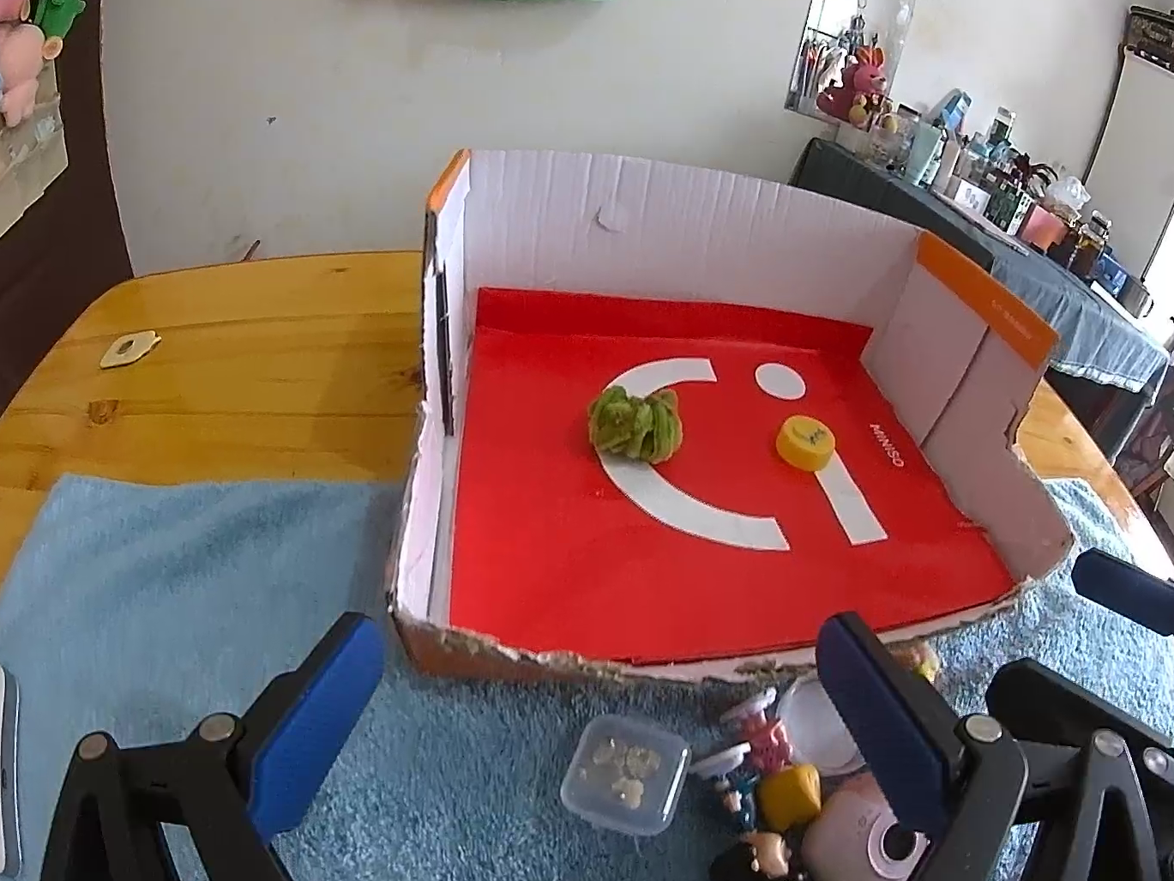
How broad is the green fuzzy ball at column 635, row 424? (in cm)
2.8 cm
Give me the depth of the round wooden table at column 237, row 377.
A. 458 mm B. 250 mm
B
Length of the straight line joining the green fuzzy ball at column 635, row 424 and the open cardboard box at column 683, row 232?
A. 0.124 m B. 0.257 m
A
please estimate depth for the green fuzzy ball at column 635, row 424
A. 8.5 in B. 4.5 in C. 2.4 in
A
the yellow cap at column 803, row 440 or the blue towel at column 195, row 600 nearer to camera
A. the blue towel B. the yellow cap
A
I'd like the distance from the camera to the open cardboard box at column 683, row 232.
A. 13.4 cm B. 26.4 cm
B
